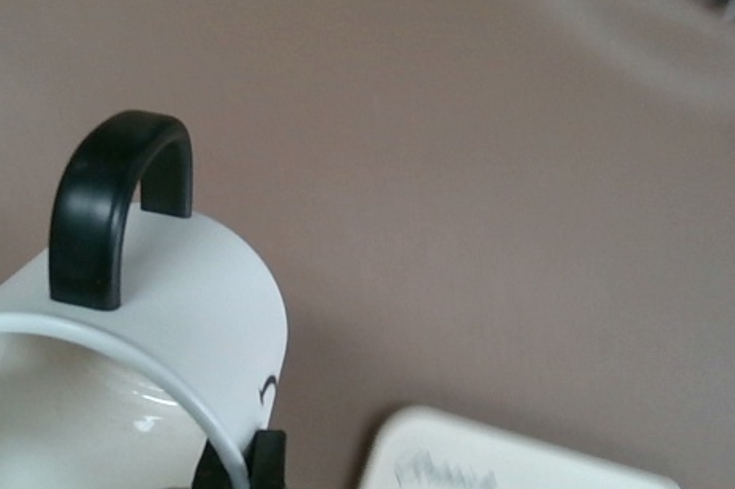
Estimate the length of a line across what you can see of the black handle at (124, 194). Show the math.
Actual size ≈ 4.7 cm
Edges: (102, 308), (142, 111)
Size in pixels = √((142 - 102)² + (308 - 111)²) = 201 px
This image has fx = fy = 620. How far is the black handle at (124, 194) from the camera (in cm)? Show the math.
Distance from the camera = focal length × actual size / size in pixels = 620 × 4.7 / 201 = 14.5 cm
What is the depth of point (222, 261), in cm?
17.2
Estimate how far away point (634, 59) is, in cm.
51.8
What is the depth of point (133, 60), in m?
0.423
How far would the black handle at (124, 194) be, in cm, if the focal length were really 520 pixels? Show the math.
Distance from the camera = focal length × actual size / size in pixels = 520 × 4.7 / 201 = 12.2 cm
